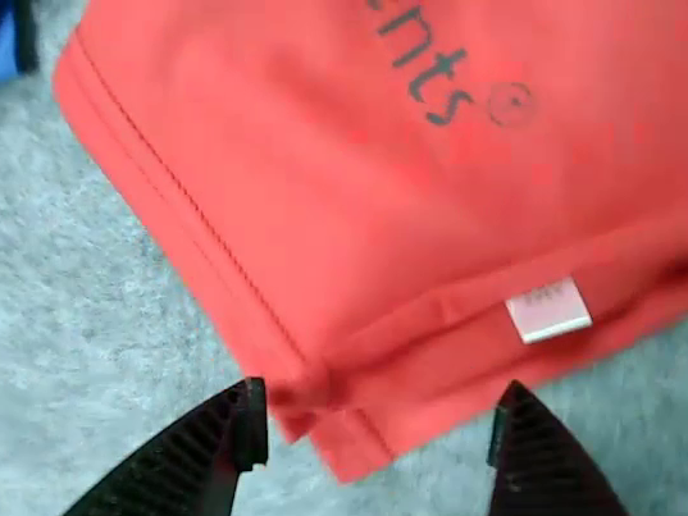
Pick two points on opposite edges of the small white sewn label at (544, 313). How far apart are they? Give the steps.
Actual size ≈ 1.8 cm
Endpoints: (513, 325), (583, 300)
Apparent size = √((583 - 513)² + (325 - 300)²) = 74 px
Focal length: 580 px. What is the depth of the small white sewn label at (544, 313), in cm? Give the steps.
Distance = focal length × actual size / apparent size = 580 × 1.8 / 74 = 14.1 cm
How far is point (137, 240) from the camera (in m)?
0.185
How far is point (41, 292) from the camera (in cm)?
19.6
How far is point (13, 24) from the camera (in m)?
0.175
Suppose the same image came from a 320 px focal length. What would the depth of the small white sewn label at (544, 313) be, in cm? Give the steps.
Distance = focal length × actual size / apparent size = 320 × 1.8 / 74 = 7.8 cm
